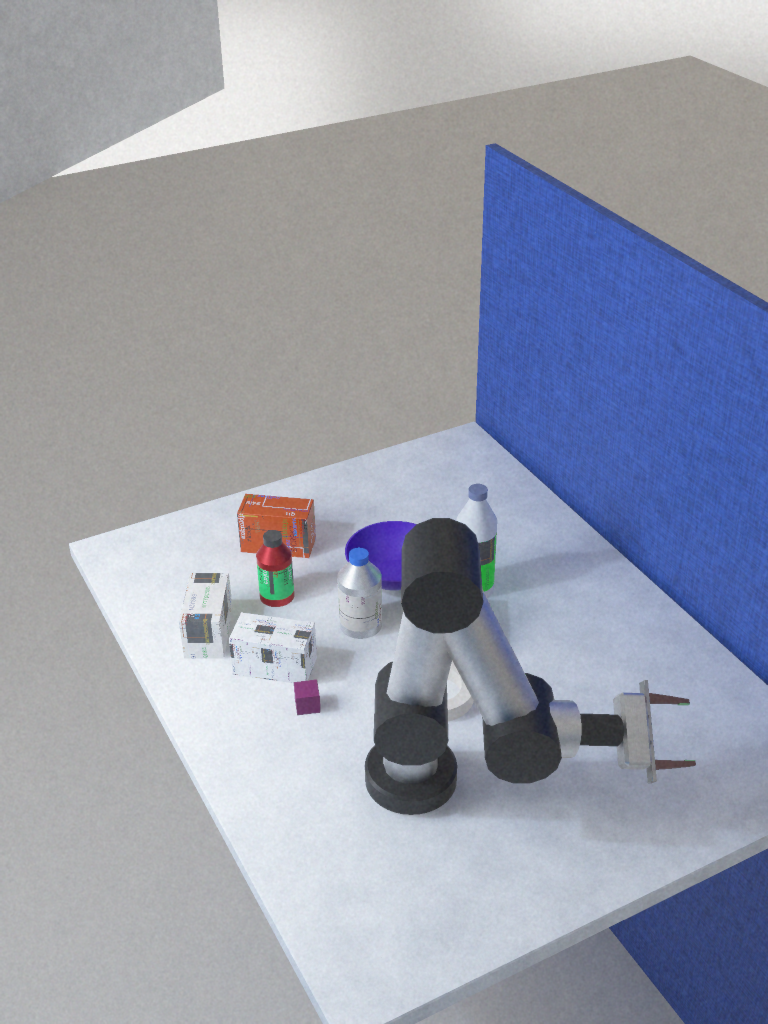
Question: For this image, determine the depth of the bottle at pixel column 360, row 596. Tell me briefly.
Answer: 1.96 metres from the camera.

Question: At what distance from the camera does the box at pixel column 273, row 648 appear? Tell me briefly.
Answer: Looks like 1.89 metres.

Question: How far is the spot at column 529, row 717 from where the picture was taken? Tell me briefly.
Answer: About 1.60 metres.

Question: Depth check: which is nearer the camera, the cube at pixel column 307, row 697 or the spot at column 168, row 34? Tell me briefly.
Answer: The cube at pixel column 307, row 697 sits closer.

